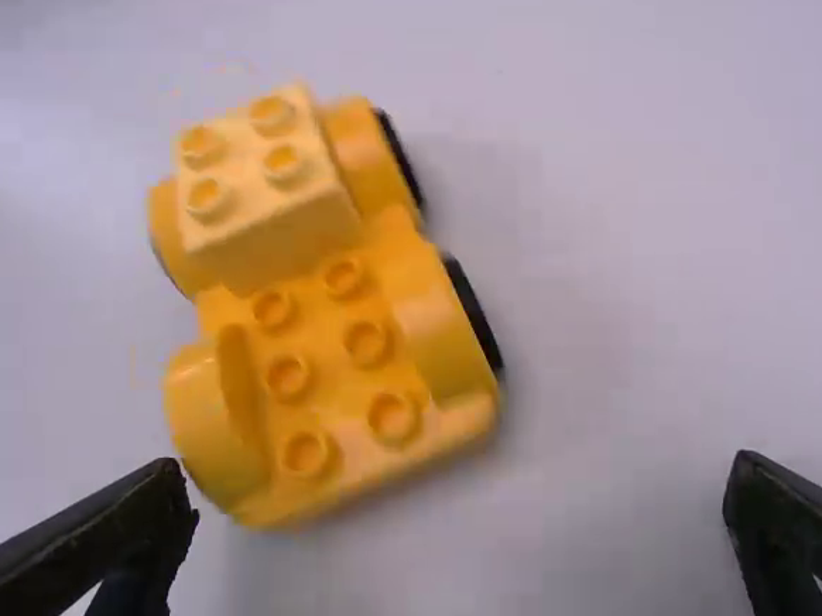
The light yellow block near [269, 185] lies to the gripper's left.
For the jaws to point directly at the light yellow block near [269, 185], the camera frame direction is up.
The remaining forward travel before the fingers are even with the light yellow block near [269, 185] is 3.6 cm.
